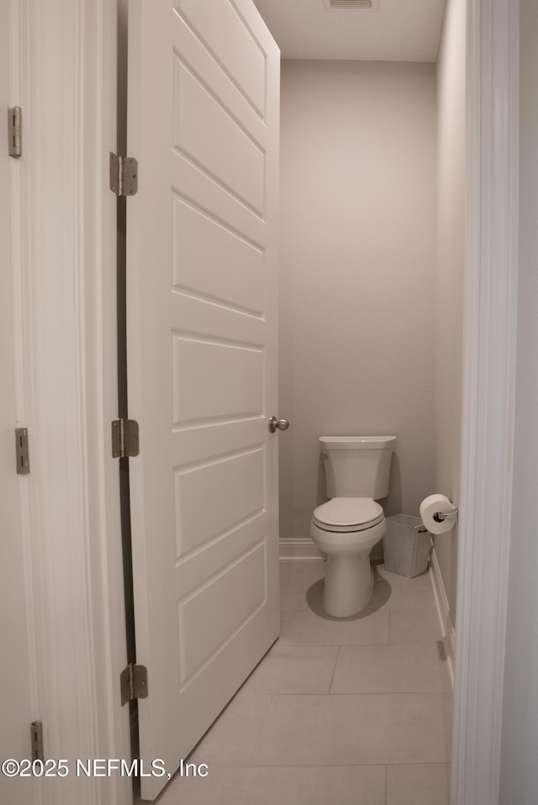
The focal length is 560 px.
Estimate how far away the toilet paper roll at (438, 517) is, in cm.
205.1
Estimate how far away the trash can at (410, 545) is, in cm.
305.5
